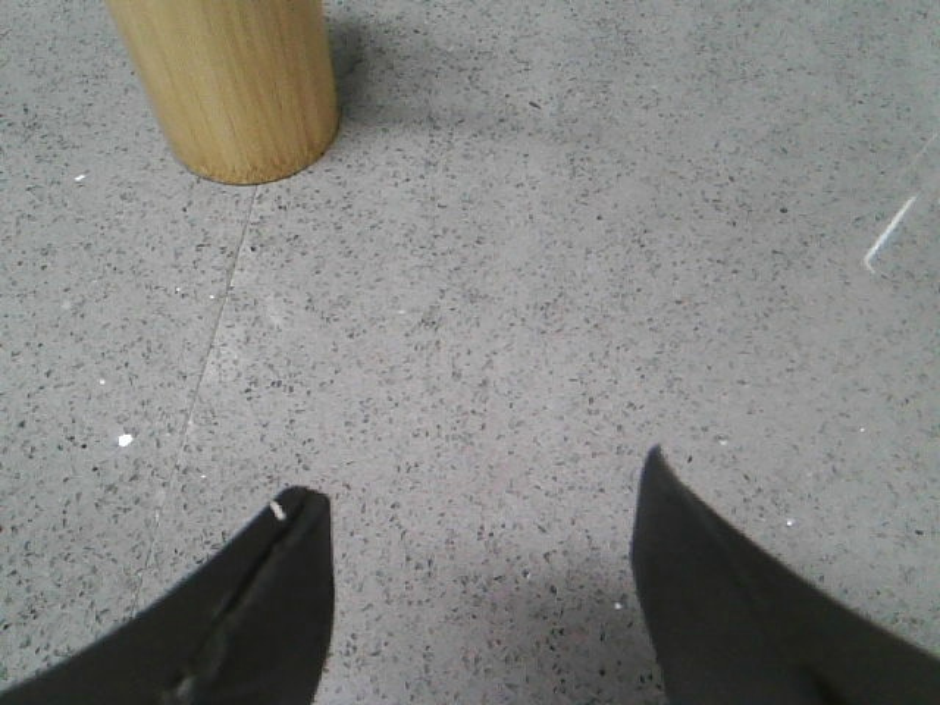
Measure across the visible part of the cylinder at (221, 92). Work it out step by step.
Actual size ≈ 7.8 cm
Edge pixels: (146, 92), (335, 92)
Size in the image = 335 - 146 = 189 px
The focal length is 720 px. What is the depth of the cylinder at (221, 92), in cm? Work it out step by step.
Depth = focal length × actual size / size in the image = 720 × 7.8 / 189 = 29.7 cm
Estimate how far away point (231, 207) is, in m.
0.321
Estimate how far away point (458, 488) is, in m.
0.260
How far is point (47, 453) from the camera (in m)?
0.264
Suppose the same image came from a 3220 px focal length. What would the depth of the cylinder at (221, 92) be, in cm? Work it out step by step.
Depth = focal length × actual size / size in the image = 3220 × 7.8 / 189 = 132.9 cm
